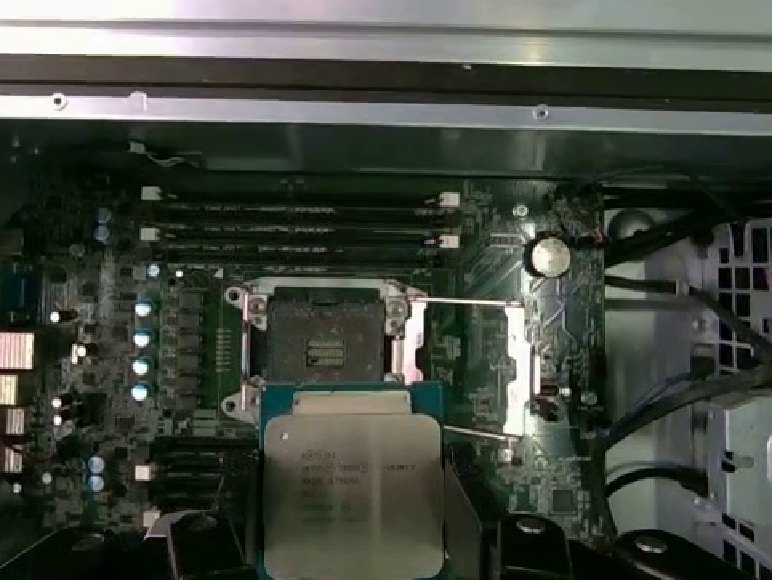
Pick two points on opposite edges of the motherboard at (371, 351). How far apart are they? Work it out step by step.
Real size ≈ 28.2 cm
Edges: (35, 344), (604, 356)
Size in pixels = √((604 - 35)² + (356 - 344)²) = 569 px
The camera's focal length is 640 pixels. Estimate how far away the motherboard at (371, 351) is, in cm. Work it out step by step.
Depth = focal length × real size / size in pixels = 640 × 28.2 / 569 = 31.7 cm
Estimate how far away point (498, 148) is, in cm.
26.2
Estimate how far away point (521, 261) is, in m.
0.326
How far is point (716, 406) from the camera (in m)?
0.247
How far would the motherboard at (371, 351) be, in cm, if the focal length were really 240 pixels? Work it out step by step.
Depth = focal length × real size / size in pixels = 240 × 28.2 / 569 = 11.9 cm
